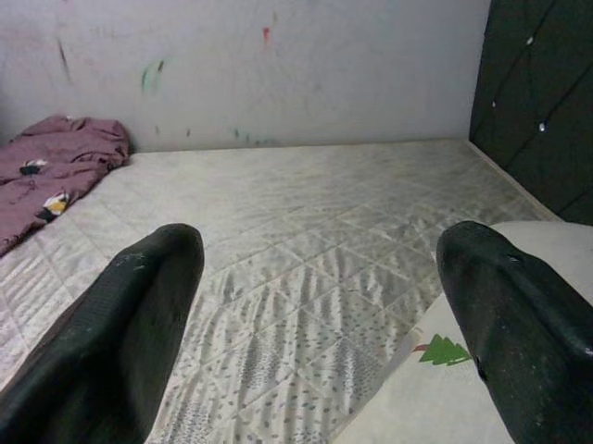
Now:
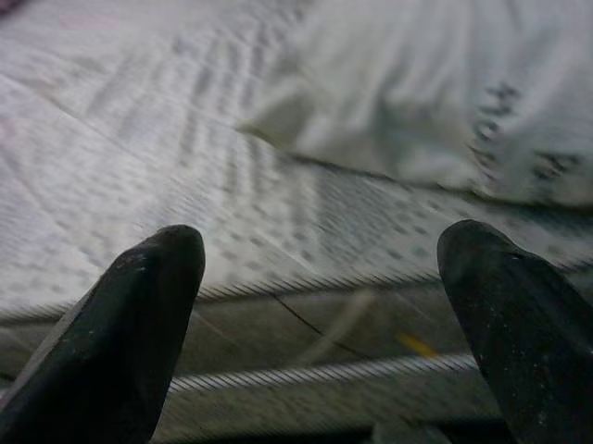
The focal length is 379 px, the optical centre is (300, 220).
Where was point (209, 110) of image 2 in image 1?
[254, 426]
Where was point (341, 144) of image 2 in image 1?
out of view
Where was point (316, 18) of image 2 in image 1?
out of view
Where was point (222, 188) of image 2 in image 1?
out of view
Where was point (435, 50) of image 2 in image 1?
out of view
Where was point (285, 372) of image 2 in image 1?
out of view
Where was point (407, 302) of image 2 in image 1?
out of view
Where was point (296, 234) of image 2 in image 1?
out of view
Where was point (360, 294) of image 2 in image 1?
out of view
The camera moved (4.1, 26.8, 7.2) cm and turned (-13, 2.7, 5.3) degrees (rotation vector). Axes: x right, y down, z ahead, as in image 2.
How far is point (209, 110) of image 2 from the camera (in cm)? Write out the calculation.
Match in image 1: (254, 426)
Lens distortion: small
Without the rotation = (254, 426) rotated by (13, -2.7, -5.3) degrees = (255, 330)
Parallax in y = 330 - 110 = 220 px
Pixels from centre = 330 - 220 = 110 px
Depth = (focal length * move down - pixels from centre * move ahead) / parallax = (379 * 26.8 - 110 * 7.2) / 220 = (10157.2 - 792) / 220 = 9365.2 / 220 = 42.6 cm
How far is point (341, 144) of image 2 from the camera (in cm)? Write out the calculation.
Match in image 1: out of view, so can't triangulate
Depth by eye ~ 29.3 cm
